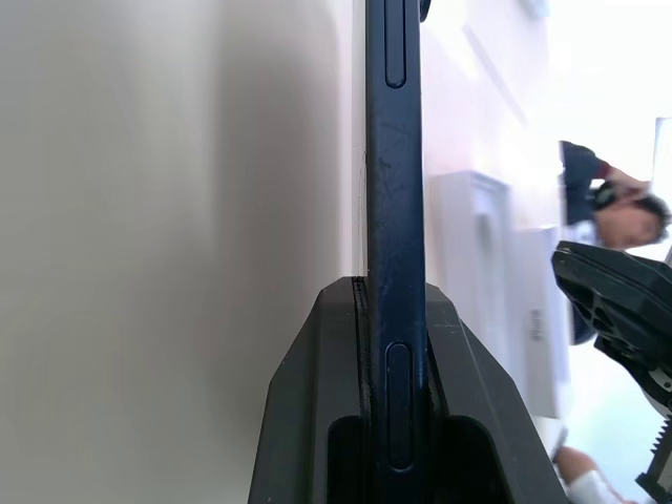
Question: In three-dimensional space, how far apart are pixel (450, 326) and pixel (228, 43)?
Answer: The distance is about 0.102 metres.

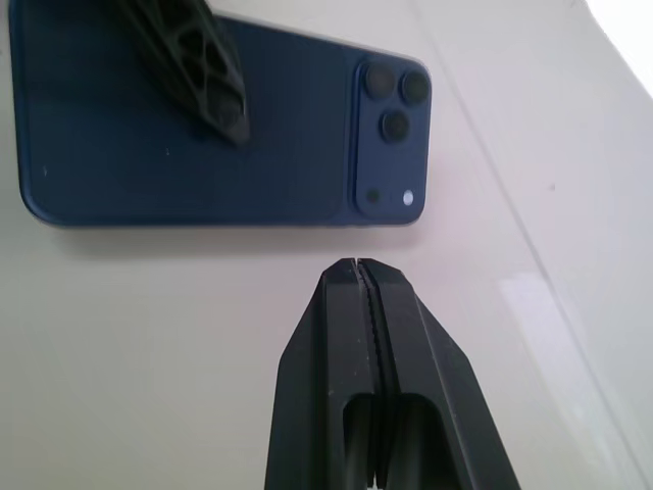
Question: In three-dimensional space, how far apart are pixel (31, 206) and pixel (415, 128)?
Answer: The distance is about 0.150 metres.

